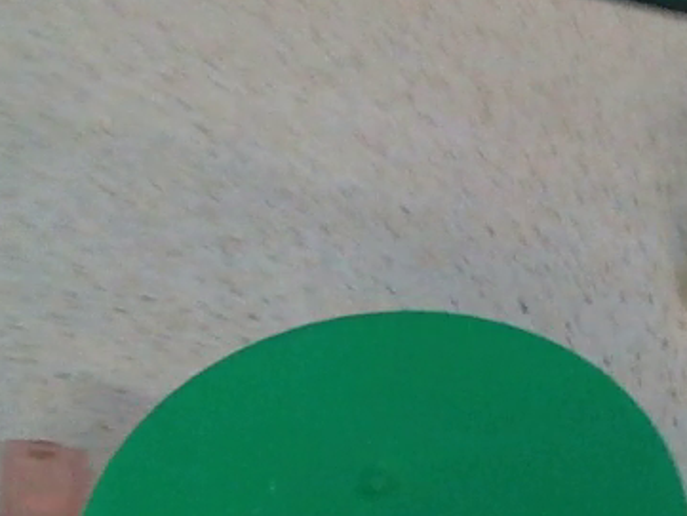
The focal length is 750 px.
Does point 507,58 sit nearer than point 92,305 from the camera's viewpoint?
No

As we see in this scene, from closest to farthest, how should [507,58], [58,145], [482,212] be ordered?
[482,212]
[58,145]
[507,58]

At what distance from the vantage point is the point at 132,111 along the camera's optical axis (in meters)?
0.381

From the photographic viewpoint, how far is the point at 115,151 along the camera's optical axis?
0.367 metres

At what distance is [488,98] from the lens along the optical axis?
380 mm

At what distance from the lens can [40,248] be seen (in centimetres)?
33.8

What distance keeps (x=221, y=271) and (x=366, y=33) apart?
16.6 cm

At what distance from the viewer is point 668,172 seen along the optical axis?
35.0 cm

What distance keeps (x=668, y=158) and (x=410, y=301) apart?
153mm

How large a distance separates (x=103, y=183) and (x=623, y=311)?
24.2 cm

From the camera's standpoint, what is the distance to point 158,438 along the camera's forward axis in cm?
6.4

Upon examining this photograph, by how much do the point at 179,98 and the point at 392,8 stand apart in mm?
130

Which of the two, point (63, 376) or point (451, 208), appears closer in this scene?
point (63, 376)

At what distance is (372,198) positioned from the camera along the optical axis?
0.346 metres

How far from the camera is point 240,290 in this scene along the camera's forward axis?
1.056ft

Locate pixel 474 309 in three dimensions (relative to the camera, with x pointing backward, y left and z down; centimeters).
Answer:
(-31.2, -5.6, 2.2)

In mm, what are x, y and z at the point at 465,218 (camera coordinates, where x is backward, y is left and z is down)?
(-339, -56, -18)

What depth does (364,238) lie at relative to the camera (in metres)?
0.334

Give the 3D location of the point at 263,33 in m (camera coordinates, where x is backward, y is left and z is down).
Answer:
(-0.412, 0.043, -0.122)

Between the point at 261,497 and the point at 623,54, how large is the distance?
1.301 feet

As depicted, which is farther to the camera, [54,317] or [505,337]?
[54,317]

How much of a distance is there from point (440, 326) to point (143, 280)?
27.3 centimetres

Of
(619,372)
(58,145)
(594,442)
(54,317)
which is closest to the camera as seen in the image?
(594,442)
